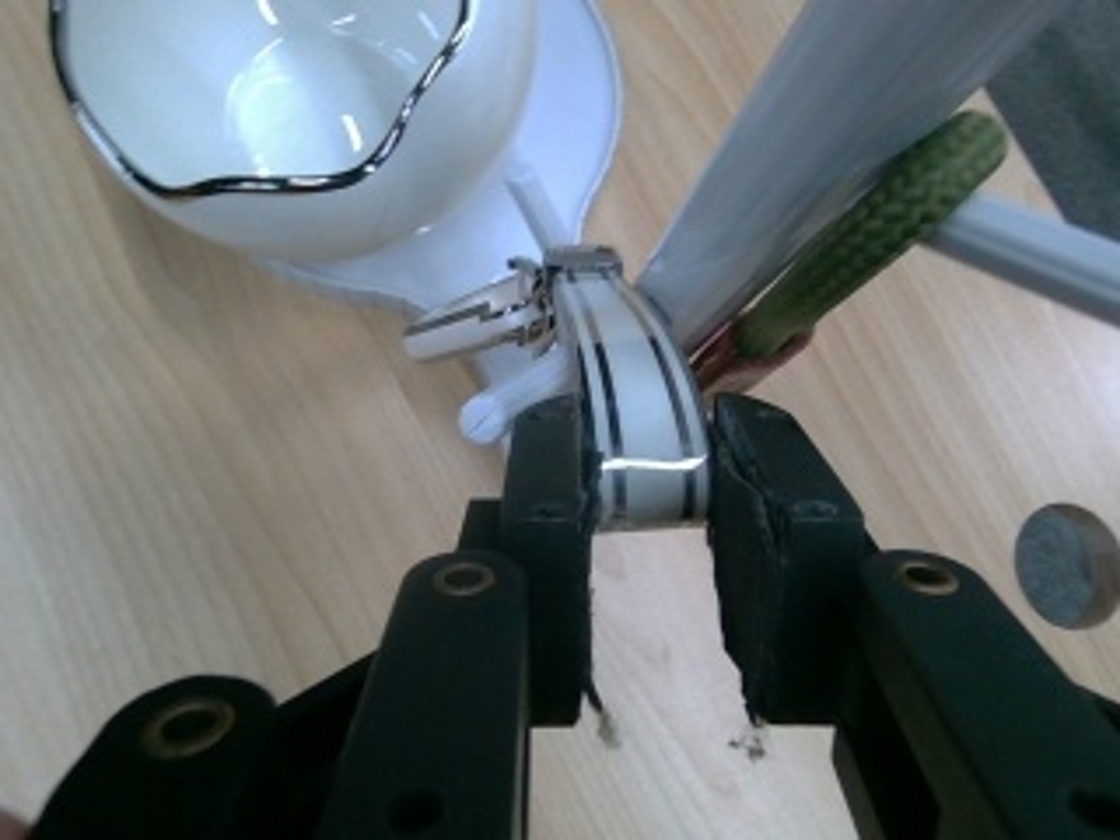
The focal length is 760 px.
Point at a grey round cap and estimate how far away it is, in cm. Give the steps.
Pixel: (1069, 565)
Edge pixels: (1071, 505), (1071, 628)
Size in pixels = 628 − 505 = 123 px
Actual size ≈ 4.9 cm
Depth = focal length × actual size / size in pixels = 760 × 4.9 / 123 = 30.3 cm
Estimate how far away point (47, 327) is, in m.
0.256
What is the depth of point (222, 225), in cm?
20.4
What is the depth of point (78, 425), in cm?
25.1
